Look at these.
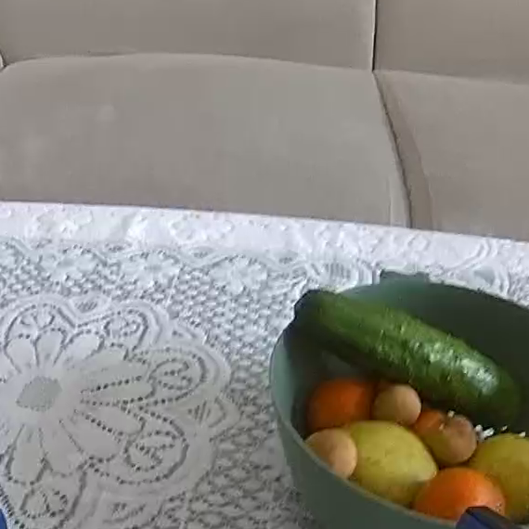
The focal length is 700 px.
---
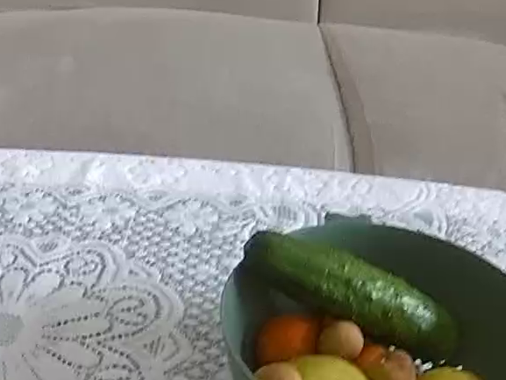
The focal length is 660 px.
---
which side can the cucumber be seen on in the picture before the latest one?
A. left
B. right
B.
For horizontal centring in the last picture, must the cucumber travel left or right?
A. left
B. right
A.
